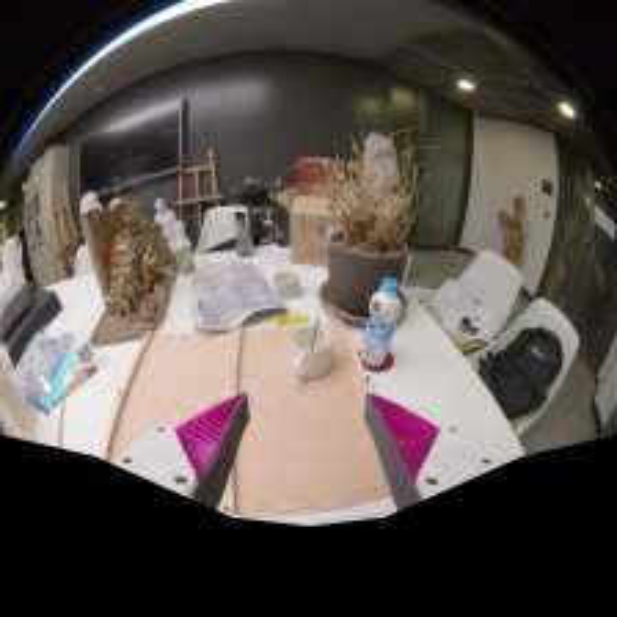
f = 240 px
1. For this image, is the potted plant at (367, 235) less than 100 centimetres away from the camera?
yes
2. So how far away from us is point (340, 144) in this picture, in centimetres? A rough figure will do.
The depth is 220 centimetres.
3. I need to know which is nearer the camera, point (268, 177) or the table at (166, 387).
The table at (166, 387) sits closer.
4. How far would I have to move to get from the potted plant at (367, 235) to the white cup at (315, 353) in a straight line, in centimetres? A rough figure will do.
Around 34 centimetres, point to point.
